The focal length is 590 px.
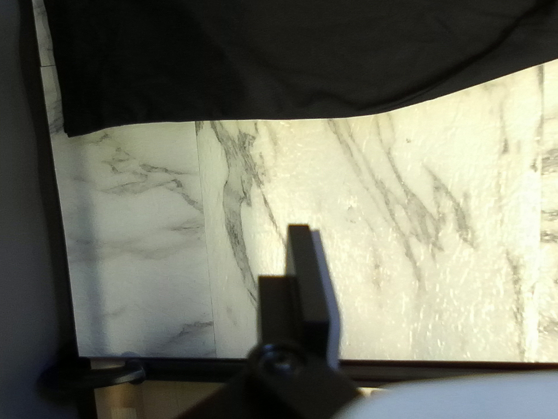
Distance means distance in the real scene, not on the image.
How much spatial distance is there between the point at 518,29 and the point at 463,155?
0.11m

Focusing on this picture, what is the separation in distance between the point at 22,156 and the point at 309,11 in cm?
31.5

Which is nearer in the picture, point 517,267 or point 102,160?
point 517,267

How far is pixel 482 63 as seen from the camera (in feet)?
1.71

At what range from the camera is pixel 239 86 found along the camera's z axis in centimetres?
55.7

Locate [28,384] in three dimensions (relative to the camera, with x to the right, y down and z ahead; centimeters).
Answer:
(-25.8, 17.9, 58.1)

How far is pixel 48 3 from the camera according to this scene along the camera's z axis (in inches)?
22.72

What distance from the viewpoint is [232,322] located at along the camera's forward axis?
1.953 feet

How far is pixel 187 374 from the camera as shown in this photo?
0.60 m

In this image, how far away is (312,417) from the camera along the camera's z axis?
0.09 metres

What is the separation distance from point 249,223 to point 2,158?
0.814 feet

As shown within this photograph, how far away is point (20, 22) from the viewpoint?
23.22 inches

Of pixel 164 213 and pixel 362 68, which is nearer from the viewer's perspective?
pixel 362 68

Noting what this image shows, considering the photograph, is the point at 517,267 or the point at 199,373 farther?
the point at 199,373

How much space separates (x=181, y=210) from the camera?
586 millimetres

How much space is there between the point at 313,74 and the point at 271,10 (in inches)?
2.72

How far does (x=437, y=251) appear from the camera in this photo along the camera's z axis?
0.55 meters

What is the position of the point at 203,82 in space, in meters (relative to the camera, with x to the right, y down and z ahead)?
(-0.072, -0.119, 0.562)

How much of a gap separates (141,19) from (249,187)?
18.8cm

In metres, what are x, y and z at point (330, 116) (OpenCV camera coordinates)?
(0.046, -0.084, 0.551)

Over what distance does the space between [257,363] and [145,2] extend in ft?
1.72
